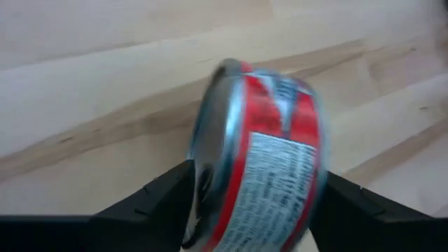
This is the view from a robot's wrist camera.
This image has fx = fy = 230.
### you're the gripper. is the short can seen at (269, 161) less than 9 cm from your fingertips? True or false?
true

